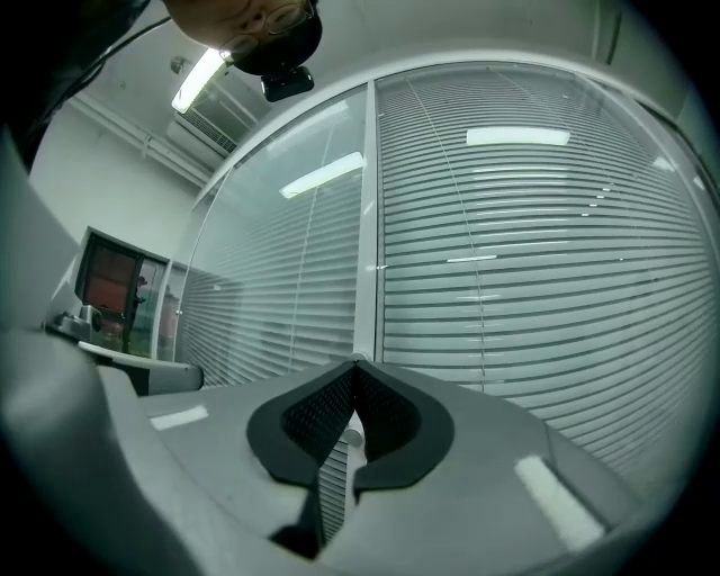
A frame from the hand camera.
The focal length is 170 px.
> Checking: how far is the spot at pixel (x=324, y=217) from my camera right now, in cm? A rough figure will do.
38 cm.
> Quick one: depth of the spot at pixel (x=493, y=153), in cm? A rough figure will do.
24 cm.
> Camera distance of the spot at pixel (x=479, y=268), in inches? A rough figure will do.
9 in.
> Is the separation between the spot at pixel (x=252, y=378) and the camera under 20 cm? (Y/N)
N.
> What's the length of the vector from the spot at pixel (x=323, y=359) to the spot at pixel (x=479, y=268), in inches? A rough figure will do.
12 in.
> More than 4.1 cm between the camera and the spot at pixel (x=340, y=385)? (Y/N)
Y.
